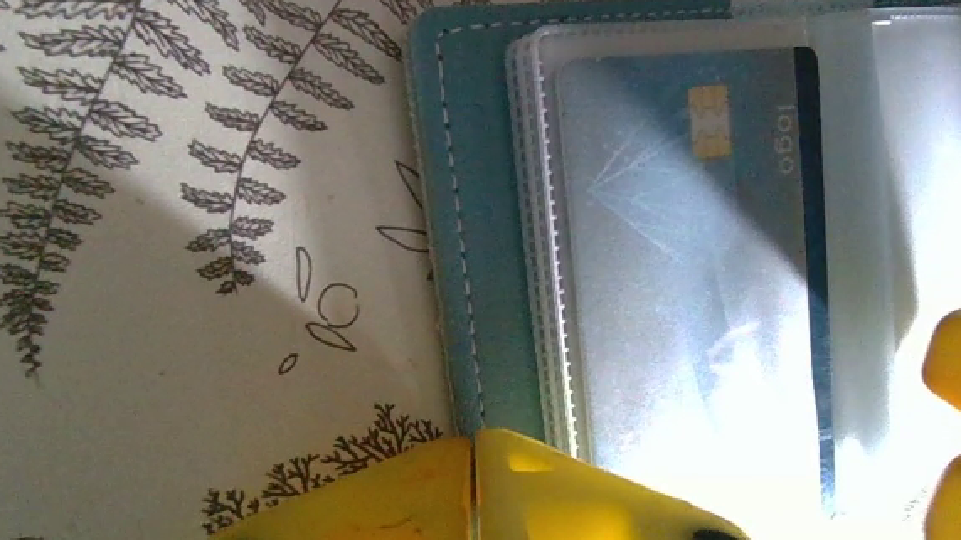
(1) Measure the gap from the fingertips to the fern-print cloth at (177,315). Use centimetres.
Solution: roughly 4.6 centimetres
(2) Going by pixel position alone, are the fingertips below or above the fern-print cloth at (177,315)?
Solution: In the camera image, the fingertips are below the fern-print cloth at (177,315).
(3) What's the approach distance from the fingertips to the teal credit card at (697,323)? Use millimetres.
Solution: Approx. 16 millimetres.
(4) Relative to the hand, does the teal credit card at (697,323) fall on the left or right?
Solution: For the teal credit card at (697,323), it's right.
